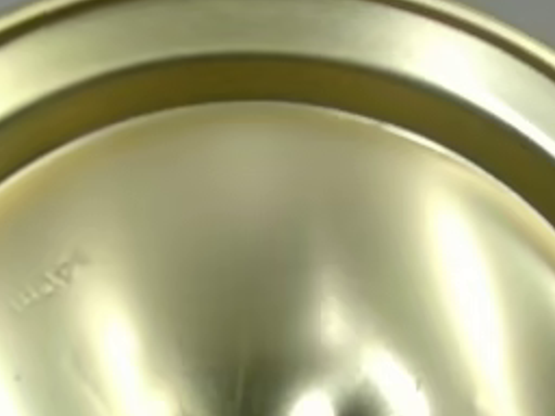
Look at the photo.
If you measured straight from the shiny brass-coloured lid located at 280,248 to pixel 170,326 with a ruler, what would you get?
2.5 centimetres.

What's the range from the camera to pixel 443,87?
15.5 centimetres.

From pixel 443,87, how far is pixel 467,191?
2.0 centimetres.

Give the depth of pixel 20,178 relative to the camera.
16.2 centimetres.

